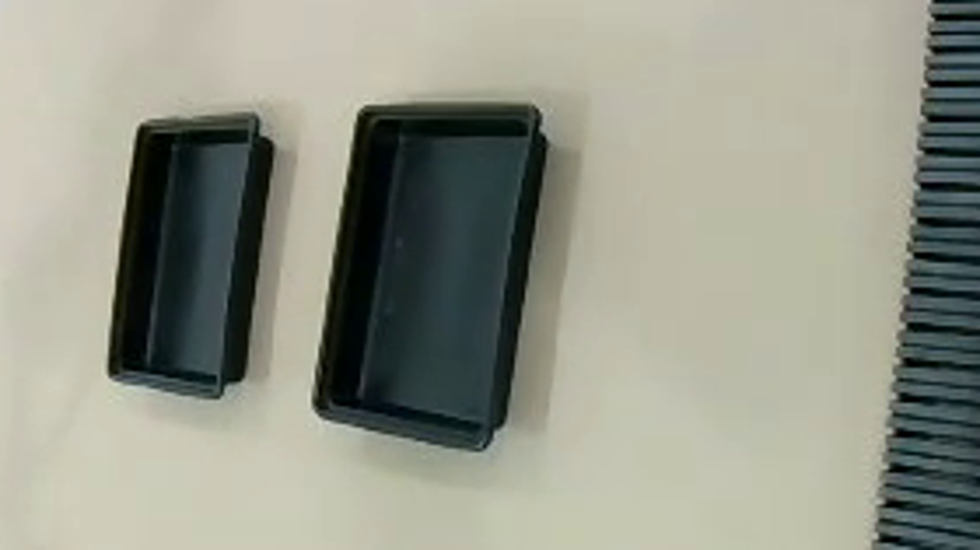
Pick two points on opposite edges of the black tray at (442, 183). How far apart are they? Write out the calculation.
True size ≈ 19.0 cm
Edge pixels: (405, 436), (454, 107)
Apparent size = √((454 − 405)² + (436 − 107)²) = 333 px
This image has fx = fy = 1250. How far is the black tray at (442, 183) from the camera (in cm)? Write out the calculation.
Distance = focal length × true size / apparent size = 1250 × 19.0 / 333 = 71.3 cm
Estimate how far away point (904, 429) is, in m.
0.546
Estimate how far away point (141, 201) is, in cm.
85.8
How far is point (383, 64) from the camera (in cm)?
75.9
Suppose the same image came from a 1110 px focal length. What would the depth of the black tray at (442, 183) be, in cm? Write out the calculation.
Distance = focal length × true size / apparent size = 1110 × 19.0 / 333 = 63.3 cm
